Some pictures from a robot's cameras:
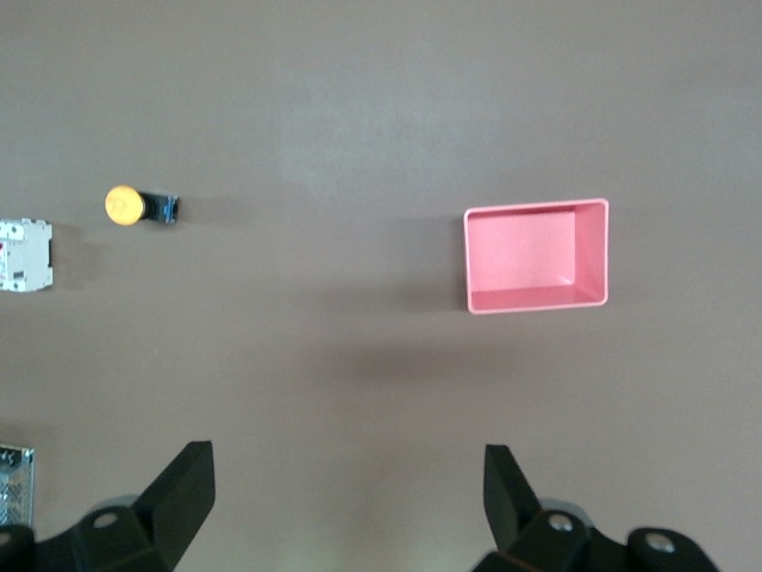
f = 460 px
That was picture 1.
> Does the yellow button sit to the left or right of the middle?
left
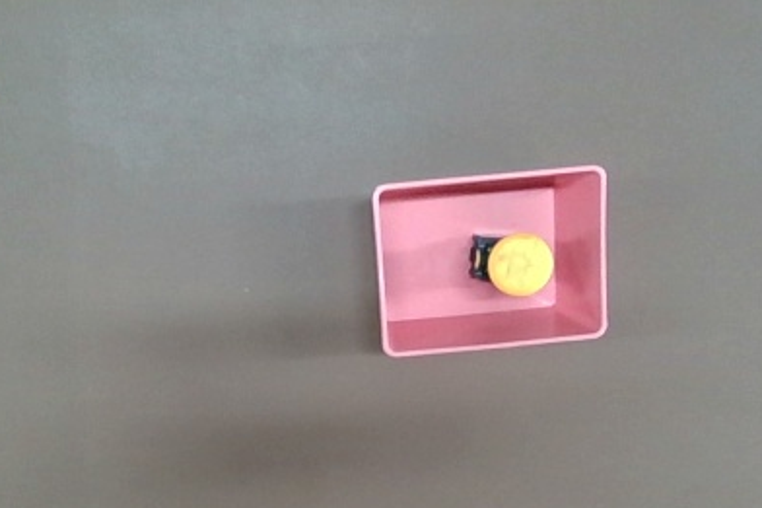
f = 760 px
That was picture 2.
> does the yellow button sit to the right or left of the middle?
right
